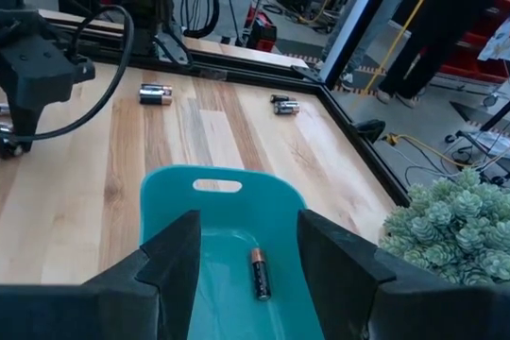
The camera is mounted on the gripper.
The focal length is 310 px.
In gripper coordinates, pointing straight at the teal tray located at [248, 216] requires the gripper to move down.
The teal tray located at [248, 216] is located 21.0 centimetres from the end effector's fingertips.
